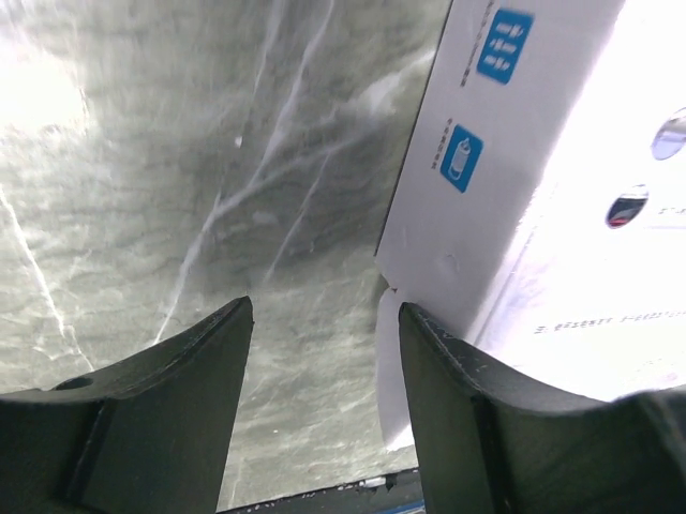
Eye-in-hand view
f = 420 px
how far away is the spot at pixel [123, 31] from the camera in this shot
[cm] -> That's 10.4 cm.
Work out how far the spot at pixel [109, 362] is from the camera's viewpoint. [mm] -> 165 mm.
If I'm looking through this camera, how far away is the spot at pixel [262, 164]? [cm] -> Around 13.7 cm.
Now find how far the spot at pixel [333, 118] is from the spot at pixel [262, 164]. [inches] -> Roughly 1.1 in.
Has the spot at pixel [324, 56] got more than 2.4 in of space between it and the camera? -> Yes
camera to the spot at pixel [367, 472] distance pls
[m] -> Roughly 0.298 m.
